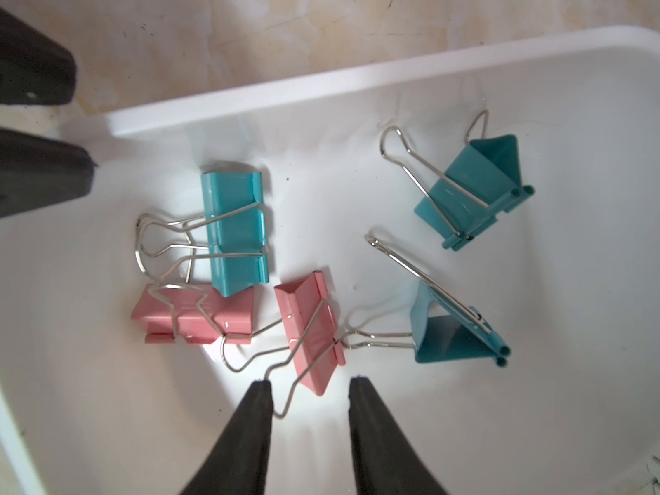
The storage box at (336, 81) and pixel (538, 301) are 17.0 cm apart.
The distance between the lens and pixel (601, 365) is 14.7 cm.
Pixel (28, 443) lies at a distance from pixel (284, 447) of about 11.1 cm.
